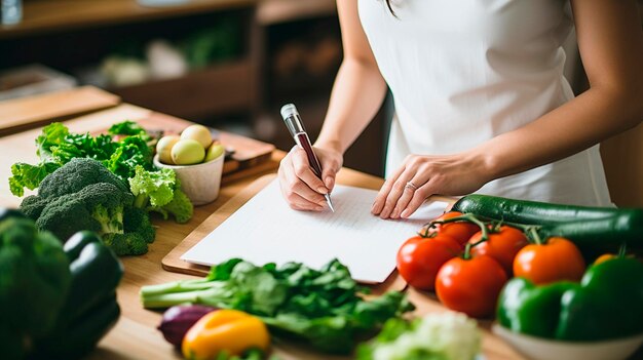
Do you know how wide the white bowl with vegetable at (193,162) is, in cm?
About 9.4 cm.
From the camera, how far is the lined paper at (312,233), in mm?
It's about 1283 mm away.
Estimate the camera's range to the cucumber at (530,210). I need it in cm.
Approximately 119.2 cm.
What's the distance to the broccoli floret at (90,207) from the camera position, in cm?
Roughly 123.3 cm.
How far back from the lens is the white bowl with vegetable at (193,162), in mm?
Maybe 1388 mm.
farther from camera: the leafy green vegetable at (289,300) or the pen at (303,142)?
the pen
